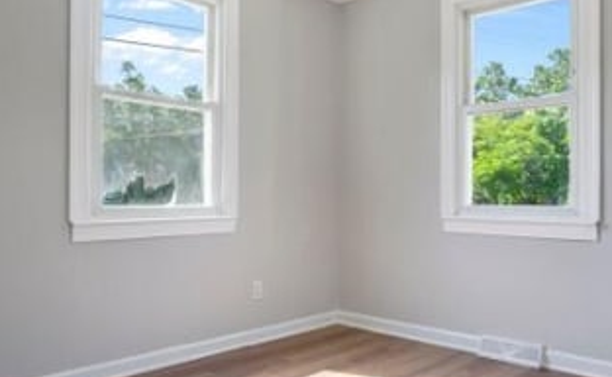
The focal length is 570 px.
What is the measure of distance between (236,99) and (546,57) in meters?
1.99

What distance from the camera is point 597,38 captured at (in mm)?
2953

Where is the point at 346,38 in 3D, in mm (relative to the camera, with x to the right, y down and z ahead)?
(338, -1200, 4475)

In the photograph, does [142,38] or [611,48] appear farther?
[142,38]

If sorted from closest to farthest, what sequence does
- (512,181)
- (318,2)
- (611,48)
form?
1. (611,48)
2. (512,181)
3. (318,2)

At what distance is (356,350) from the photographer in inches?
145

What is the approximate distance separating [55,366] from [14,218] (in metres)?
0.78

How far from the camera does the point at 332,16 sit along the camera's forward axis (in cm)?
444

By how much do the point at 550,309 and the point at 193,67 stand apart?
2639 millimetres

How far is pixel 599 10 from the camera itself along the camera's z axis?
2.94 m

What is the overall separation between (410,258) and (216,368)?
58.2 inches

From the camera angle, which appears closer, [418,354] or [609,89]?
[609,89]

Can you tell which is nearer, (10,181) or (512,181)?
(10,181)

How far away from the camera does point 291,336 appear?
13.4 ft

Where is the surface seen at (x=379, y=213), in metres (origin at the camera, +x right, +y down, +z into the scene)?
(0.57, 0.18, 4.21)

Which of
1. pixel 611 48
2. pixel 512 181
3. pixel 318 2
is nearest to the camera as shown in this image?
pixel 611 48

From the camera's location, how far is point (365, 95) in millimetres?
4310

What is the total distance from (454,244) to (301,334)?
1282 millimetres

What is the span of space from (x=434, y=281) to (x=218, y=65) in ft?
6.69

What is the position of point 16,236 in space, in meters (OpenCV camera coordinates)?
(-1.37, 0.22, 2.95)

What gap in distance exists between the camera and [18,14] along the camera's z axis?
2.94 meters

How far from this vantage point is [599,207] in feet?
9.66

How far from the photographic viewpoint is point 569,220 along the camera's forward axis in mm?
3074
